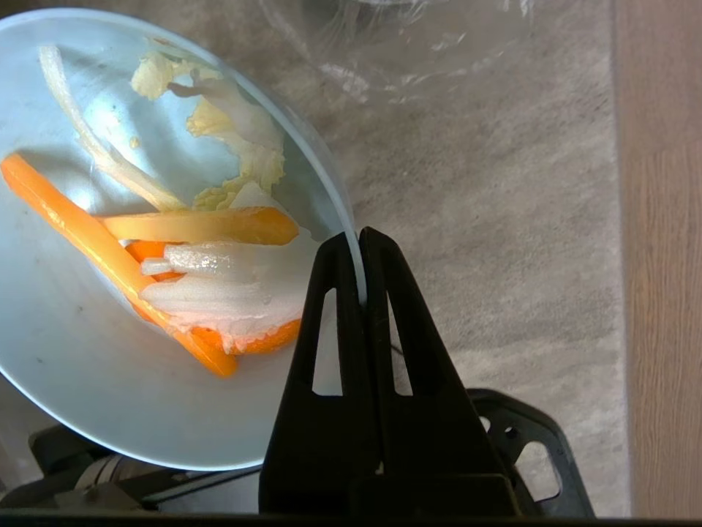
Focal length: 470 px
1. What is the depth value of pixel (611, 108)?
approximately 68.4 cm
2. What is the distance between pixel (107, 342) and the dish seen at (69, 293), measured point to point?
approximately 1.9 cm
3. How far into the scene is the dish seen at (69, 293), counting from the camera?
approximately 14.2 cm
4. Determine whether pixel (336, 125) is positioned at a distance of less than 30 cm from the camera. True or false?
false
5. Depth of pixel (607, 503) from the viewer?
approximately 107.4 cm
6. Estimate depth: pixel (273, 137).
approximately 12.3 cm
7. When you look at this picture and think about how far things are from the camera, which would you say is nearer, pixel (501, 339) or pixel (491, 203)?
pixel (491, 203)
